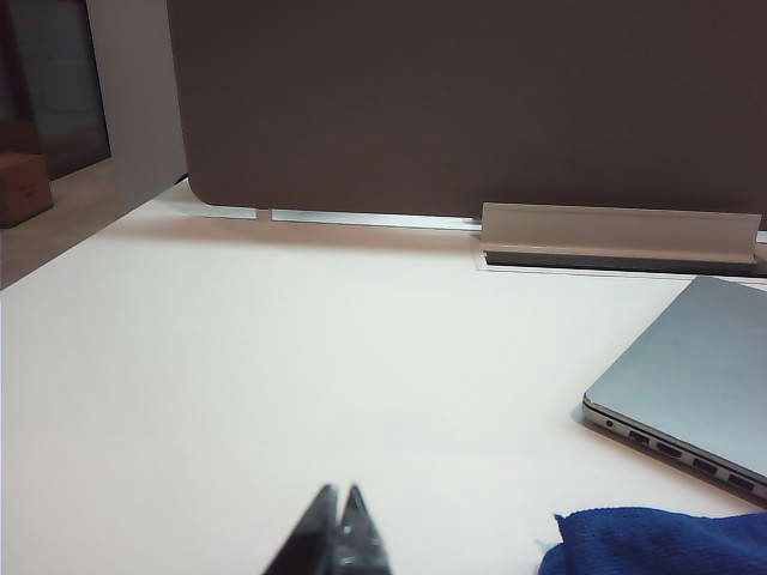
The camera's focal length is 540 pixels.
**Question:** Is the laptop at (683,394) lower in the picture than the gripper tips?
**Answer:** No

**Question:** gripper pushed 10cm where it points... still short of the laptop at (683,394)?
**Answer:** Yes

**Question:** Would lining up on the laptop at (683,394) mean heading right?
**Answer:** Yes

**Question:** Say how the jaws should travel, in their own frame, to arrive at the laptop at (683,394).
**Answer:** 21.9cm right, 18.3cm down, 25.1cm forward

